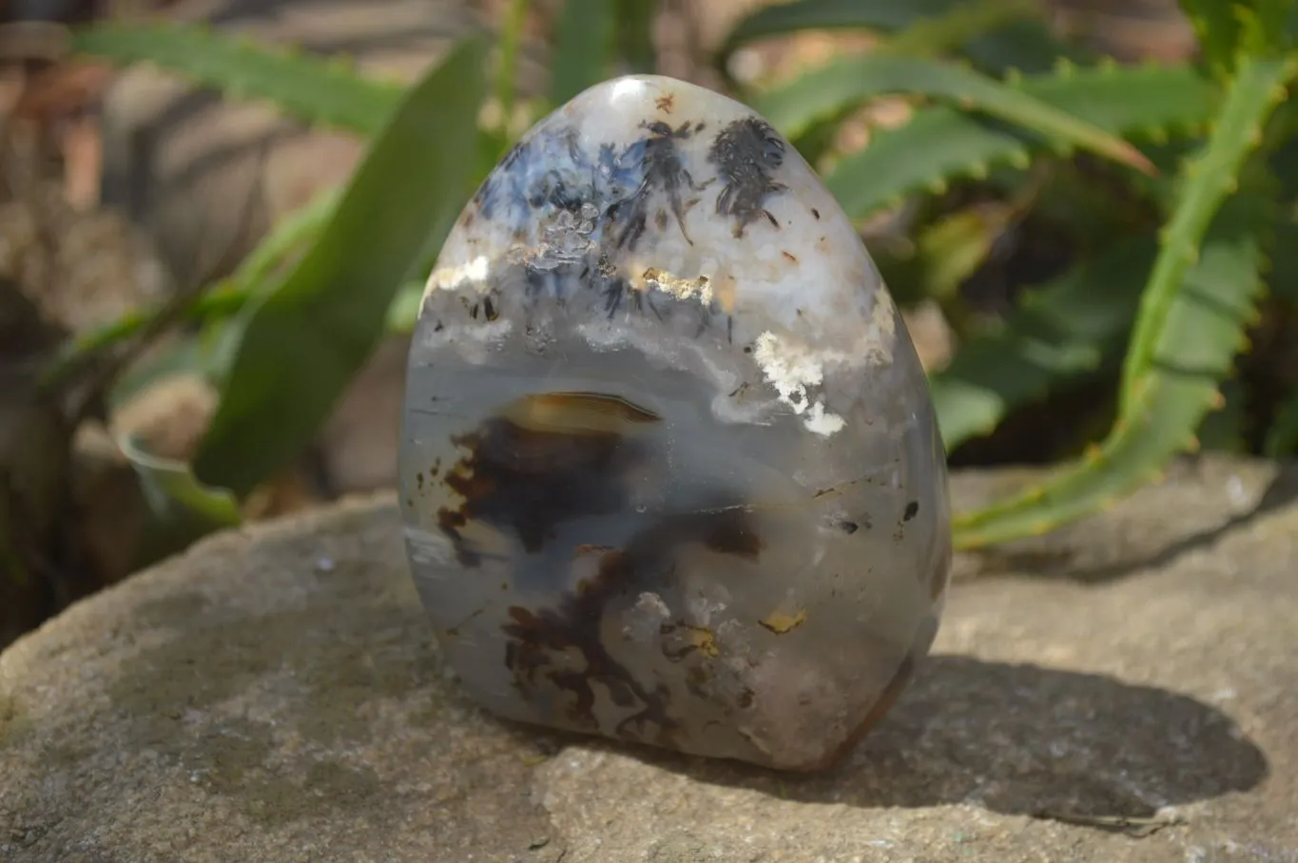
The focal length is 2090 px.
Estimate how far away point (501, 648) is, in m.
0.29
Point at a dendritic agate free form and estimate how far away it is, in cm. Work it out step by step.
Pixel: (671, 440)
Edge pixels: (593, 87), (744, 757)
Size in pixels = √((744 − 593)² + (757 − 87)²) = 687 px
Actual size ≈ 9.2 cm
Distance from the camera = focal length × actual size ÷ size in pixels = 2090 × 9.2 ÷ 687 = 28.0 cm
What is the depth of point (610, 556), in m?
0.28
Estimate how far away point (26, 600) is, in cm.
39.7
